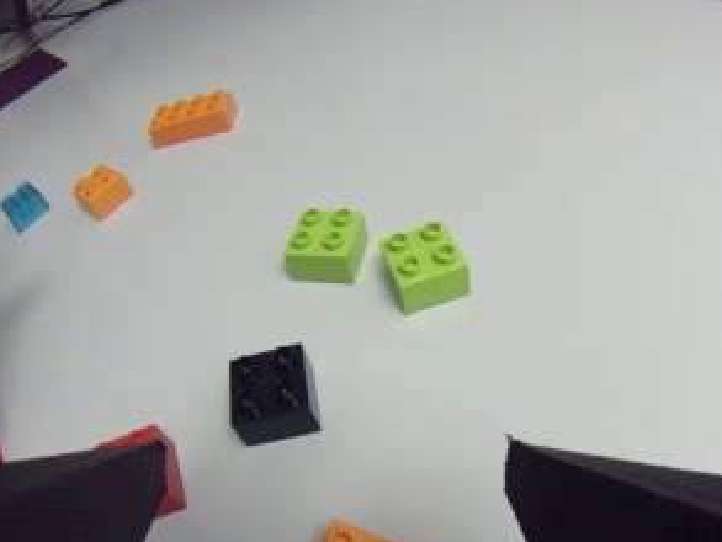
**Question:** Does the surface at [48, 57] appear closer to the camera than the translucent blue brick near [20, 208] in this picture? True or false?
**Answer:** false

